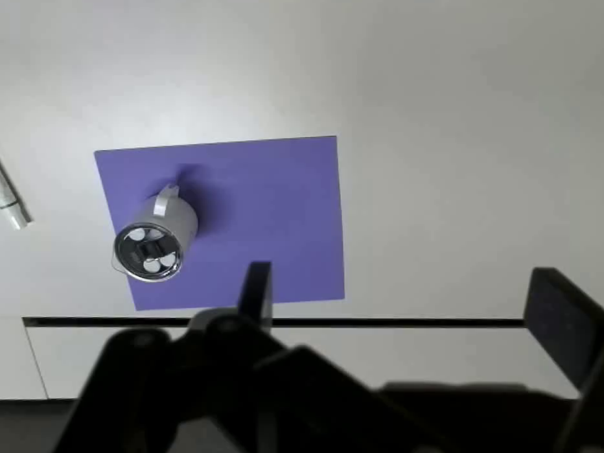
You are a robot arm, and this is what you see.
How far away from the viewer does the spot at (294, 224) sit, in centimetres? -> The distance between the lens and the spot at (294, 224) is 68.4cm.
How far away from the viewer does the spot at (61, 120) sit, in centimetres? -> The distance between the lens and the spot at (61, 120) is 62.3cm.
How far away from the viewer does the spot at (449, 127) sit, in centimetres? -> The distance between the lens and the spot at (449, 127) is 61.9cm.
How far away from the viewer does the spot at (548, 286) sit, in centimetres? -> The distance between the lens and the spot at (548, 286) is 14.5cm.
